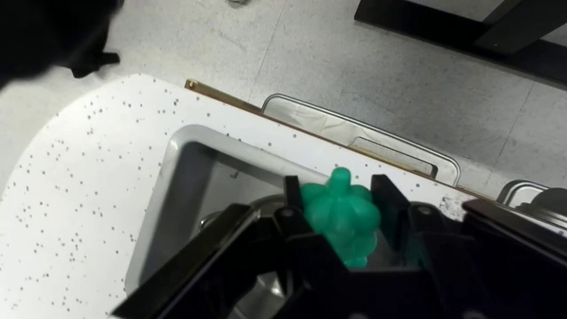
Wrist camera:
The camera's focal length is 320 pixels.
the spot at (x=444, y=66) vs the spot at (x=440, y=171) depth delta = 393 mm.
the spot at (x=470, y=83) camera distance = 757 mm.
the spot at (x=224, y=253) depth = 101 mm.
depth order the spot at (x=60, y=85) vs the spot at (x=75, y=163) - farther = The spot at (x=60, y=85).
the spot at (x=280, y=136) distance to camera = 276 mm.
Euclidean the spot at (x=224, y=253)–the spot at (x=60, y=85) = 1123 mm.
